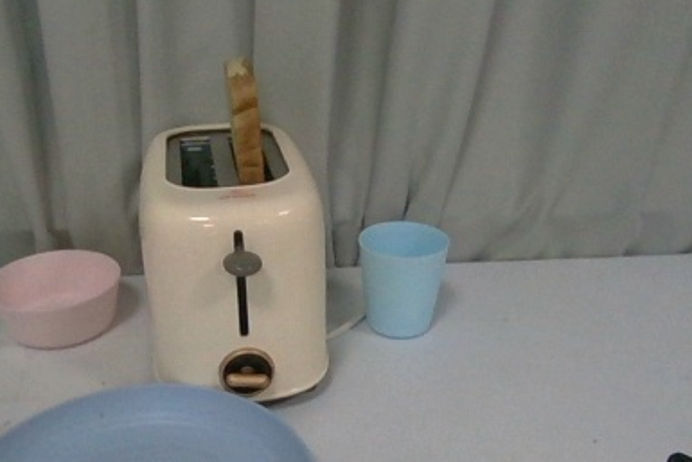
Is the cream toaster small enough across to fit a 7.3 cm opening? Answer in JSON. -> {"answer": false}
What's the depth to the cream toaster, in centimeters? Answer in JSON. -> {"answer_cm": 47.2}
